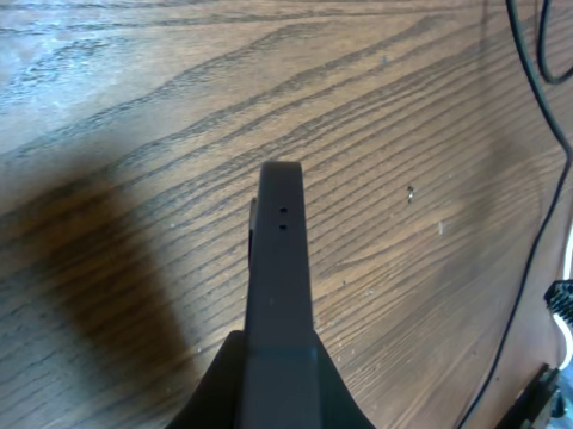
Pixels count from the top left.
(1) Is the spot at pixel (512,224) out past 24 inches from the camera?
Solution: No.
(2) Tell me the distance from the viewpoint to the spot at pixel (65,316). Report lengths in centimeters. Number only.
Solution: 12.4
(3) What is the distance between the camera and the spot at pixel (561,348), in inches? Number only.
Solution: 25.6
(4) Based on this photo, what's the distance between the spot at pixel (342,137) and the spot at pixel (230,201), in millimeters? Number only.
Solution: 68
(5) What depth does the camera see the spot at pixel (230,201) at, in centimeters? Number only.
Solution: 15.7
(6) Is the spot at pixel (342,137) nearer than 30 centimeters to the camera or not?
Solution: Yes.
